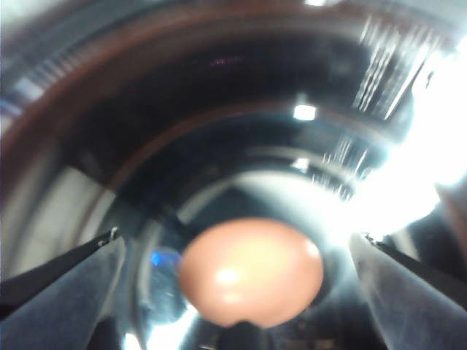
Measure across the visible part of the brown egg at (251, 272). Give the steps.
Physical span ≈ 5.2 cm
Edges: (179, 272), (322, 272)
Apparent span = 322 - 179 = 143 px
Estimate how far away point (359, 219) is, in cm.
18.6
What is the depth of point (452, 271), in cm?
14.3
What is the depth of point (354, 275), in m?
0.175
